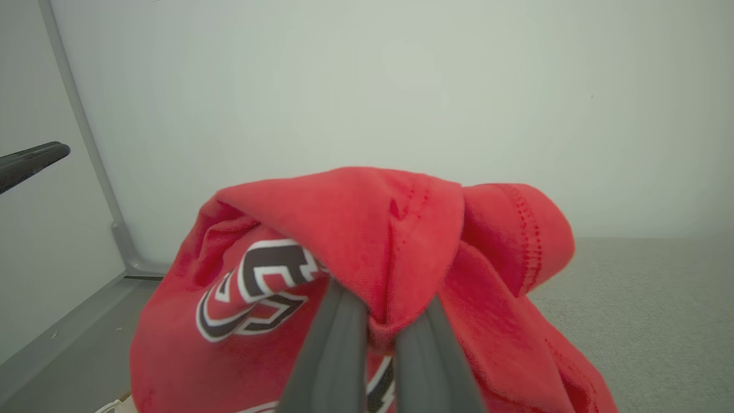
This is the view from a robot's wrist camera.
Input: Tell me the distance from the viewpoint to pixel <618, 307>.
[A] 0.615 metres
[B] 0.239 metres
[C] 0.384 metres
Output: C
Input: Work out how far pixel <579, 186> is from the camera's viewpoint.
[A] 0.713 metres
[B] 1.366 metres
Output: A
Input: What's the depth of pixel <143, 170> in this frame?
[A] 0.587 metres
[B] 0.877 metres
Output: B
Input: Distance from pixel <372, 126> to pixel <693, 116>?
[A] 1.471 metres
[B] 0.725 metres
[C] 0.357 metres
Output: B
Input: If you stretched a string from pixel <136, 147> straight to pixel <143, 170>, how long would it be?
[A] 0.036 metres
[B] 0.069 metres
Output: B
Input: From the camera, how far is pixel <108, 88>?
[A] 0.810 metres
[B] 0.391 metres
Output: A
